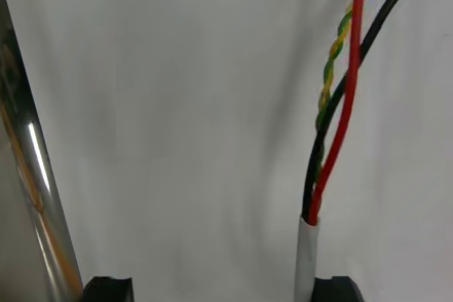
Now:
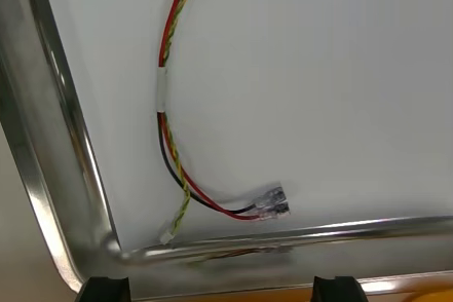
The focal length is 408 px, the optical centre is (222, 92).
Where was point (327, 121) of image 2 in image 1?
[434, 229]
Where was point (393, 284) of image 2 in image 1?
out of view
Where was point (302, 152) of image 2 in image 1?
[386, 264]
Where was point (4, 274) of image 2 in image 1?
out of view
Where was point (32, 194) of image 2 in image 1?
out of view
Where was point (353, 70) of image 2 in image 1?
out of view
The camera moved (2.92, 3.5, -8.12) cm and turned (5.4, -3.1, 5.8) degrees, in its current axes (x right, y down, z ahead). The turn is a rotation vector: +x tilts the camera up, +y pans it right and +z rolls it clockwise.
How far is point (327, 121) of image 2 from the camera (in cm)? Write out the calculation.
In image 1: (434, 229)
Lens distortion: small
Corrected for the turn = (434, 229) rotated by (-5.4, 3.1, -5.8) degrees = (487, 253)
Parallax in x = 487 - 327 = 160 px
Pixels from centre = 487 - 222 = 265 px
Depth = (focal length · move right - pixels from centre · move ahead) / parallax = (408 · 2.92 - 265 · (-8.12)) / 160 = (1191.36 - (-2151.8)) / 160 = 3343.16 / 160 = 20.9 cm
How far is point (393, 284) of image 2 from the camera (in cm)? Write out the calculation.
In image 1: out of view, so can't triangulate
Depth ≈ 20.5 cm
